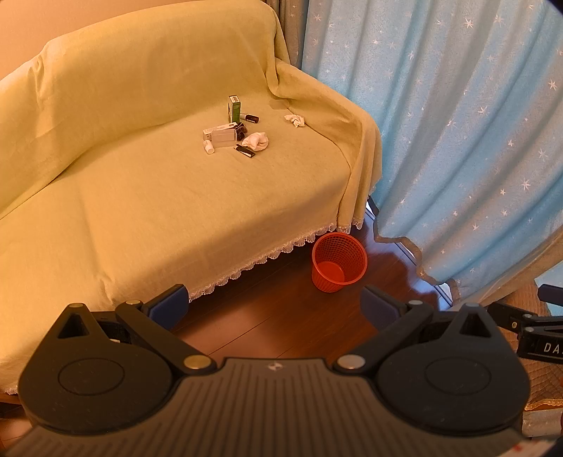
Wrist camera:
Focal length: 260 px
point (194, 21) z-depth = 66 centimeters.
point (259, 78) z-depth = 100 centimeters.
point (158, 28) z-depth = 60 centimeters.
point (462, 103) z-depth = 55 centimeters.
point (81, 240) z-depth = 62 centimeters.
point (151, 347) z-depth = 7 centimeters.
